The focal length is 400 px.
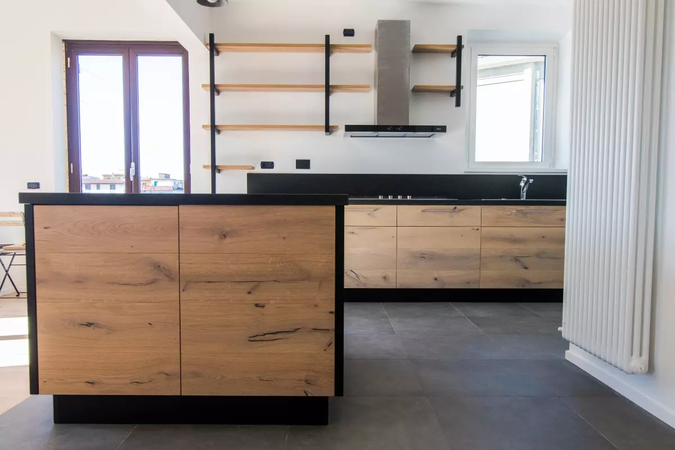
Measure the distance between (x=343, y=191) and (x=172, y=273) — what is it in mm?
2621

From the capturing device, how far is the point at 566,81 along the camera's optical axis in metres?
4.04

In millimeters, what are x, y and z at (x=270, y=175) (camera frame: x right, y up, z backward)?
(-640, 473, -3883)

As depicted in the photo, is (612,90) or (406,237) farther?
(406,237)

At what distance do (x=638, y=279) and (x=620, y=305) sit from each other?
0.43 ft

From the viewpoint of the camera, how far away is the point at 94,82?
4164mm

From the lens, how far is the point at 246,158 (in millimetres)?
3887

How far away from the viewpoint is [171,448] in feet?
4.33

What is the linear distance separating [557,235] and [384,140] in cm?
174

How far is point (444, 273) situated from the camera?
3406mm

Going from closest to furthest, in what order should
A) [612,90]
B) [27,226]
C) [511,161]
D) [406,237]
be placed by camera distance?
[27,226], [612,90], [406,237], [511,161]

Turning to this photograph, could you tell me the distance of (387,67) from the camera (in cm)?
368

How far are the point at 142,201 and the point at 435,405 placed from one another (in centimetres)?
136

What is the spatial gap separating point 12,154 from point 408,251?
388cm

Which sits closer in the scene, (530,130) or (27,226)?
(27,226)

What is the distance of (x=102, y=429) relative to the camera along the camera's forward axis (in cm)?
144

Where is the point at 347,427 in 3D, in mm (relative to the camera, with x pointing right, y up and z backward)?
(36, -732, -1459)

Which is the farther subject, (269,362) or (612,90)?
(612,90)

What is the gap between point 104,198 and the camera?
1.37 m

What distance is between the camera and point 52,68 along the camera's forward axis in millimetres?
3930

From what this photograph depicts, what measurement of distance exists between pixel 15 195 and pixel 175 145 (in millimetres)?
1566

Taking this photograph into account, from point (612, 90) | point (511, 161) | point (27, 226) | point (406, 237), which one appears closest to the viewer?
point (27, 226)

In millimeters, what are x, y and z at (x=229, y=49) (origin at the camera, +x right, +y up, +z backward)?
(-995, 1615, -3713)
